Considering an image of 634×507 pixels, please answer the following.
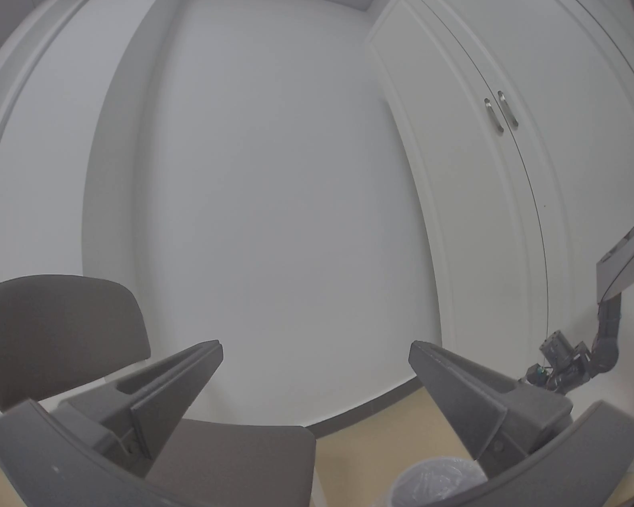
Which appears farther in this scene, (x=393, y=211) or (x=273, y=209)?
(x=393, y=211)

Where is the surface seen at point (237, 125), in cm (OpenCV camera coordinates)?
(-33.1, -52.8, 72.6)

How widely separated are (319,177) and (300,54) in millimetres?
819

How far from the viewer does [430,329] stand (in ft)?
3.16

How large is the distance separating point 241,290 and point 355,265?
45.7cm

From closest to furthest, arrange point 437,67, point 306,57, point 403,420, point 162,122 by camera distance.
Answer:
point 437,67 → point 162,122 → point 403,420 → point 306,57

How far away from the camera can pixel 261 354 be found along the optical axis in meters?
0.69

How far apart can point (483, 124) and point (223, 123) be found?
0.93 metres

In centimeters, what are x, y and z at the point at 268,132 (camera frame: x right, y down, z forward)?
(-20.5, -51.0, 77.0)

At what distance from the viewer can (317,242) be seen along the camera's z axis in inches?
31.50

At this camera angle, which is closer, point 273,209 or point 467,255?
point 467,255

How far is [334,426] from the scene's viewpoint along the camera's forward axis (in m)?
0.74

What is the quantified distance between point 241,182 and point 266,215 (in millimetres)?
159

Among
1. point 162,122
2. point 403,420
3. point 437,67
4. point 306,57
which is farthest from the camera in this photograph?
point 306,57

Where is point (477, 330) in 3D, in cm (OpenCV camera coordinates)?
(53.1, 26.2, 56.0)

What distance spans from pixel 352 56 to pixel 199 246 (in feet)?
4.76

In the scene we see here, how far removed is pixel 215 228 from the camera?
0.68 meters

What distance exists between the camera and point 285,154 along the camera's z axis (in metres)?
0.79

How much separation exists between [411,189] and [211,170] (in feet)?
3.12

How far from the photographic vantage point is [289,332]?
73.1 cm

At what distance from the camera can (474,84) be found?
0.39 meters

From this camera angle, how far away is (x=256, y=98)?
76.2 centimetres

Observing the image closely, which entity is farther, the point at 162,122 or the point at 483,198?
the point at 162,122
